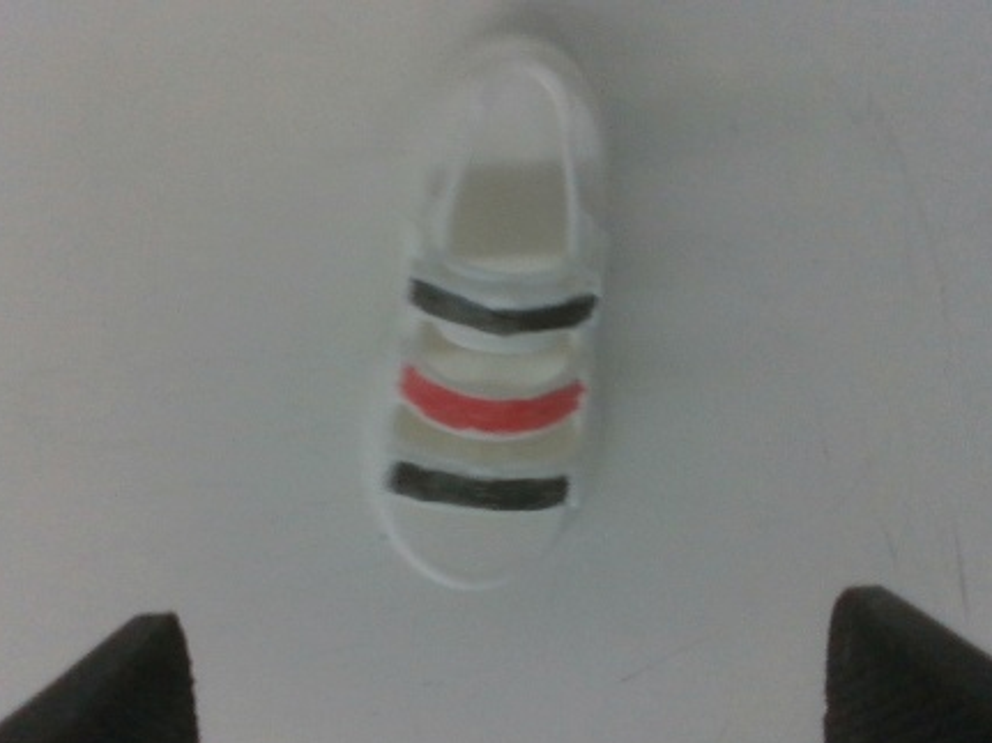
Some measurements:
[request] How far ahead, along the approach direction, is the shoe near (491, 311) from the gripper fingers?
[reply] 10.2 cm ahead.
